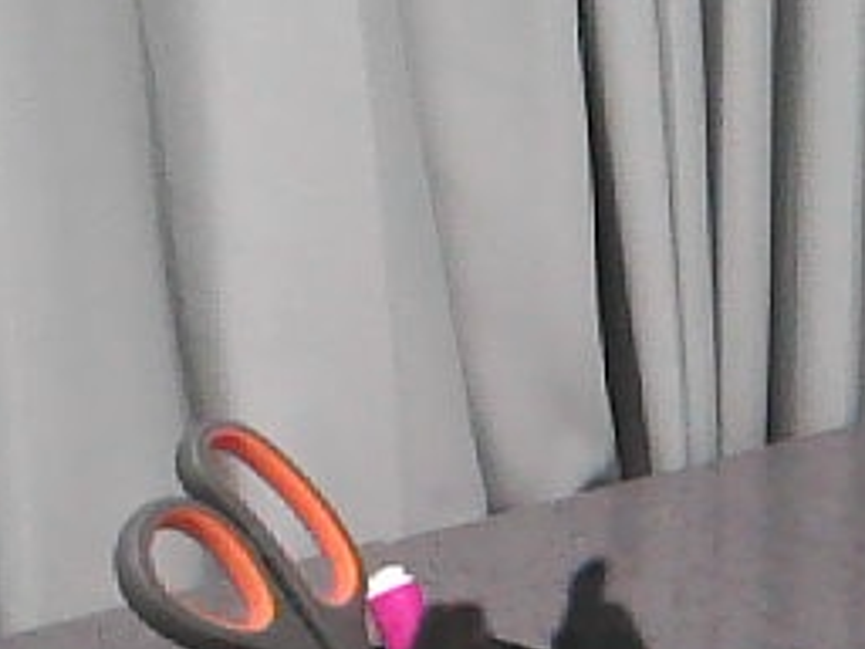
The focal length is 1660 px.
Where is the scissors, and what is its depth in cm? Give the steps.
Pixel: (302, 633)
Edges: (161, 500), (369, 639)
Size in the image = √((369 - 161)² + (639 - 500)²) = 250 px
Real size ≈ 7.1 cm
Distance from the camera = focal length × real size / size in the image = 1660 × 7.1 / 250 = 47.1 cm
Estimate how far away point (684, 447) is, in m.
0.926
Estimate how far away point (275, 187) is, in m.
0.756
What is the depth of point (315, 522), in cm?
48.8
